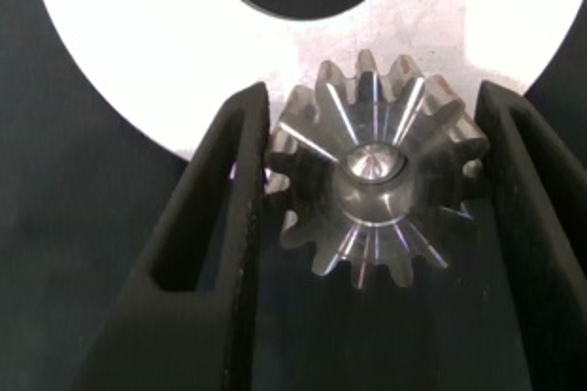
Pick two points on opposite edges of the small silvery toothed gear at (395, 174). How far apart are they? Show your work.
Real size ≈ 3.9 cm
Edge pixels: (270, 140), (472, 196)
Apparent size = √((472 - 270)² + (196 - 140)²) = 210 px
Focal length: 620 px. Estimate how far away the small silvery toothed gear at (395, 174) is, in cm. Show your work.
Distance = focal length · real size / apparent size = 620 · 3.9 / 210 = 11.5 cm
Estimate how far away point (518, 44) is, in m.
0.143
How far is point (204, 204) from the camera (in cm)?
9.5
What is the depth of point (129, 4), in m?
0.149
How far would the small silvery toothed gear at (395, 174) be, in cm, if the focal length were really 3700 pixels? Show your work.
Distance = focal length · real size / apparent size = 3700 · 3.9 / 210 = 68.7 cm
